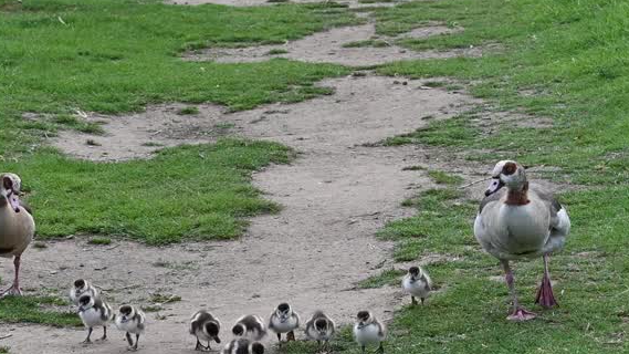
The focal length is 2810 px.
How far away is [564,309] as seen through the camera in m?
18.4

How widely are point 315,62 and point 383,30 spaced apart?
401 centimetres

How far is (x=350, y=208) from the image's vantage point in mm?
24820

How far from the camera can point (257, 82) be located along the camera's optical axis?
114ft

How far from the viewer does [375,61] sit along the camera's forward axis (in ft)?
121

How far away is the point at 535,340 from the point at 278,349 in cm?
184

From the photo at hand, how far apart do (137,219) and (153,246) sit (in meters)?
1.03

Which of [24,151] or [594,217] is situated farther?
[24,151]

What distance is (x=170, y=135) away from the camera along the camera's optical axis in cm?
3053

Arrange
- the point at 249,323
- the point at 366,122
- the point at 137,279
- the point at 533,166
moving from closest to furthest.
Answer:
the point at 249,323, the point at 137,279, the point at 533,166, the point at 366,122

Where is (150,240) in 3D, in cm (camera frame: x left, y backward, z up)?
(137, -2347, -53)

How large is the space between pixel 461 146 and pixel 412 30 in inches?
503

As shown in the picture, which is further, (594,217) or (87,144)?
(87,144)

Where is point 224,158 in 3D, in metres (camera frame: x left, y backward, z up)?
(0.90, -28.32, 0.18)

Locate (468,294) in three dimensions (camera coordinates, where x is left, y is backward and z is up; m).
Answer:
(-1.07, -19.50, -0.82)

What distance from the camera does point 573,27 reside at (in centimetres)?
3673

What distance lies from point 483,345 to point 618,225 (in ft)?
15.1

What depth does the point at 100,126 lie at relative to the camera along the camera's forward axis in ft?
101

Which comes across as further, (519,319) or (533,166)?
(533,166)

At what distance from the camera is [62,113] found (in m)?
31.2

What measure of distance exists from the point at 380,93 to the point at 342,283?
41.7ft

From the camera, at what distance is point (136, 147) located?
96.9 ft

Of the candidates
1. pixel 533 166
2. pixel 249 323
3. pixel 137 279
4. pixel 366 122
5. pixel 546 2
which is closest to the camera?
pixel 249 323
